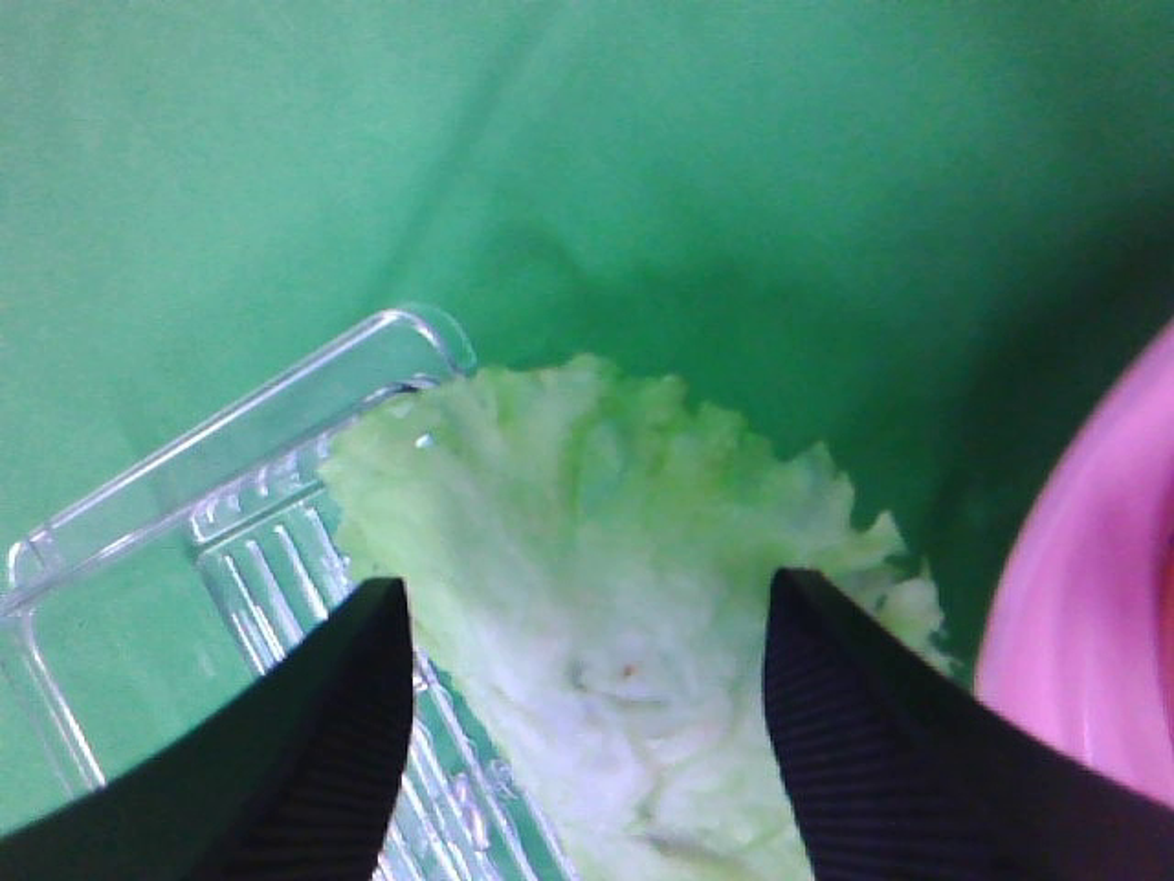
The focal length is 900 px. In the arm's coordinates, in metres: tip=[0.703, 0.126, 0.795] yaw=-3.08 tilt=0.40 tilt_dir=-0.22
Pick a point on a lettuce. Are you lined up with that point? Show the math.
Lettuce: pixel (624, 608)
Where the gripper would land: (608, 606)
Gap right in the image ≈ 0.002 m
Gap up in the image ≈ 0.000 m
Image right, in the arm's axes = (cos(yaw), sin(yaw)) = (cos(-3.08), sin(-3.08)) = (-0.998, -0.062)
Image up, in the arm's axes = (-sin(yaw), cos(yaw)) = (0.062, -0.998)
Move = gap right * image right + gap up * image up = 0.002 * (-0.998, -0.062) + 0.000 * (0.062, -0.998) = (-0.002, 0.000) m
Target = tip + move = (0.703, 0.126) + (-0.002, 0.000) = (0.701, 0.126) m
Distance to move = sqrt((-0.002)^2 + 0.000^2) = 0.002 m
Lined up (within 0.02 m)? 0.002 < 0.02, so yes
